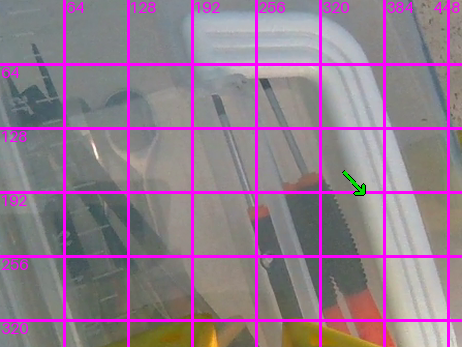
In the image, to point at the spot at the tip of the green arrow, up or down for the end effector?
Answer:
up
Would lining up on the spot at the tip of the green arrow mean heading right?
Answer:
yes
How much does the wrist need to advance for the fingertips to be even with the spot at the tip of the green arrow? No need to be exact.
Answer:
40 mm
